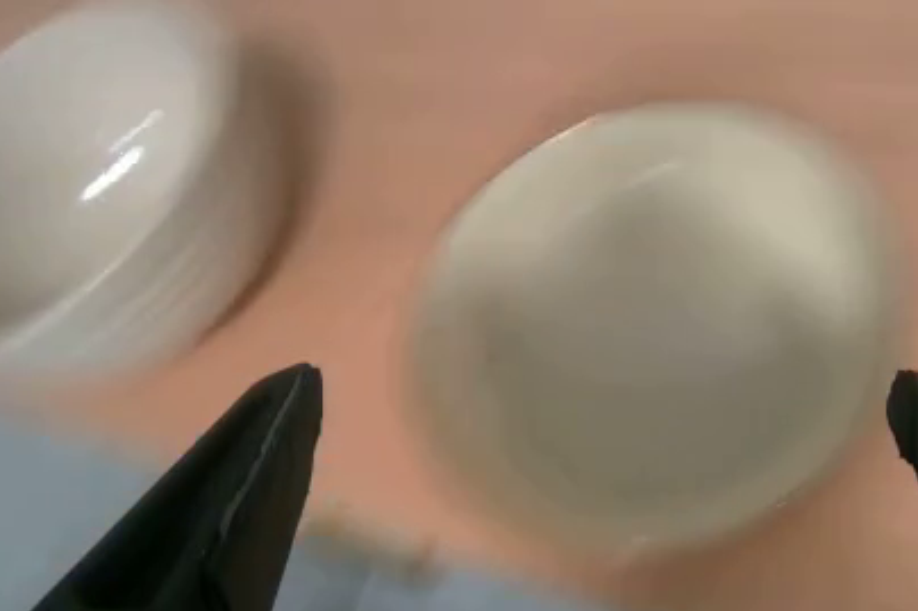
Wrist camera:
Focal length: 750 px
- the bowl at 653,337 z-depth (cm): 21
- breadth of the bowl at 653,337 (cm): 14
